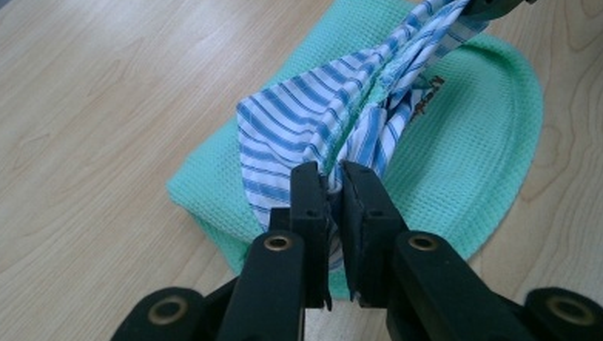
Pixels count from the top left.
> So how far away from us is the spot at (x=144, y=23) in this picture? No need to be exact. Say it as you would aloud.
twenty-six centimetres
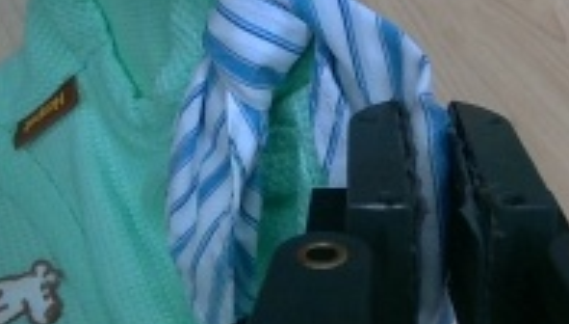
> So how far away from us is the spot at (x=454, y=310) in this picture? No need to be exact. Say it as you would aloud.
nine centimetres
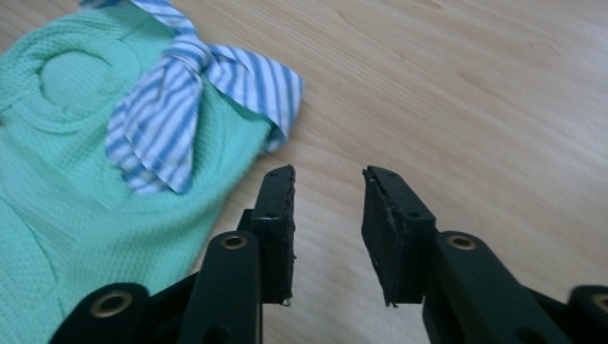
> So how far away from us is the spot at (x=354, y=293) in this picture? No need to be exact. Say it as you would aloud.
thirteen centimetres
